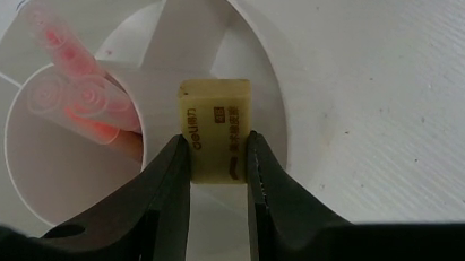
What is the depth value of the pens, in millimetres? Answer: 136
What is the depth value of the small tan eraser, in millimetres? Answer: 135
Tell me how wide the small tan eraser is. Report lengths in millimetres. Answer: 20
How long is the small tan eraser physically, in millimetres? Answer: 34
